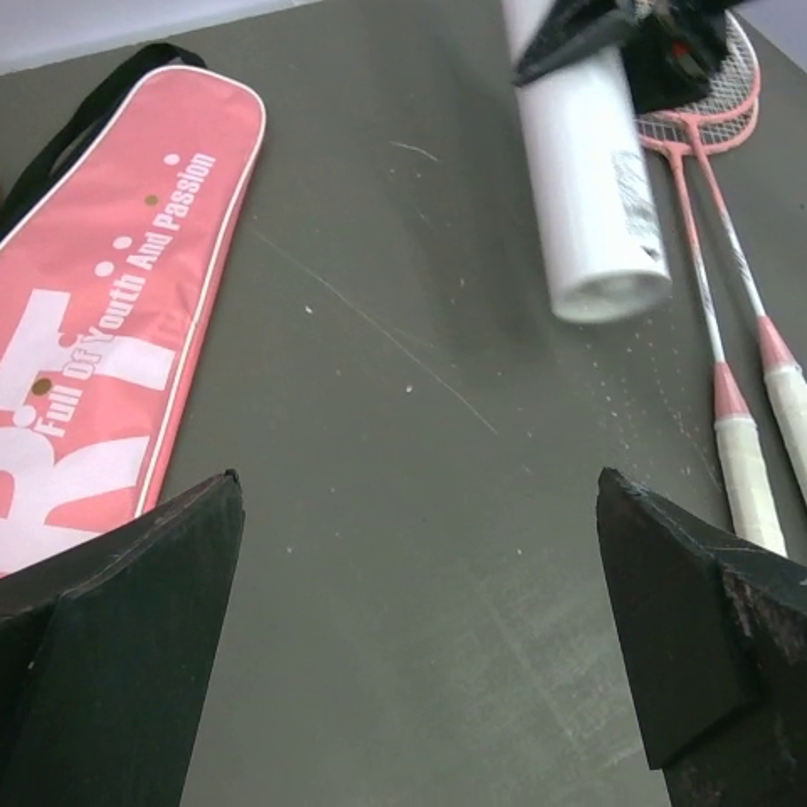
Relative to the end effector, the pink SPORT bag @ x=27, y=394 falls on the left.
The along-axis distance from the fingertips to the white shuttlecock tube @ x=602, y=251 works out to eight inches.
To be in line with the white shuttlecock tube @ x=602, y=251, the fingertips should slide four inches to the right.
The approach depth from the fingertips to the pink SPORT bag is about six inches.
